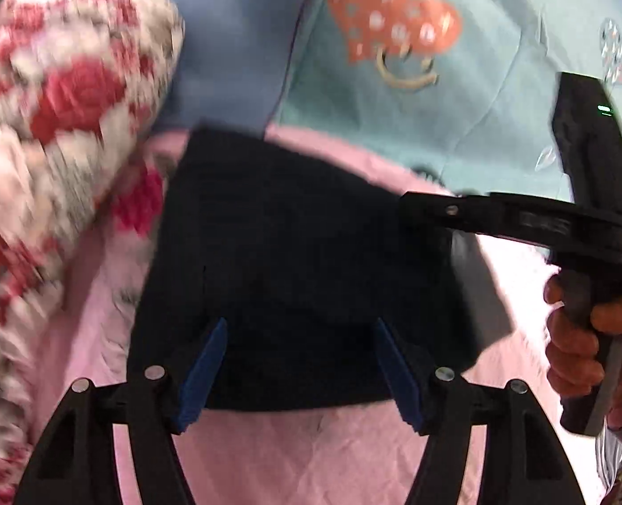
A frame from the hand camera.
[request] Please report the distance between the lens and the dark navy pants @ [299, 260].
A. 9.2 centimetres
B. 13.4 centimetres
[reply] B
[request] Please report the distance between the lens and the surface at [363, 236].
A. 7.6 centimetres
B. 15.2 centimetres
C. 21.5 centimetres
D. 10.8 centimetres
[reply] B
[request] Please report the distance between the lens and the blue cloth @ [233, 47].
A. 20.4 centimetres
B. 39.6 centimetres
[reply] A
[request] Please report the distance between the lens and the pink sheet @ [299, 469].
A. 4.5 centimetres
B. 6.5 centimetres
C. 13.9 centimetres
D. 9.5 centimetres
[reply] C
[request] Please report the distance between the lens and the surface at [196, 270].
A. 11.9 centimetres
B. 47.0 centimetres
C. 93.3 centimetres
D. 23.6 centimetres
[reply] A
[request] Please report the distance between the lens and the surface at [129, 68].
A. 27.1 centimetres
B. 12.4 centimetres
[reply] B
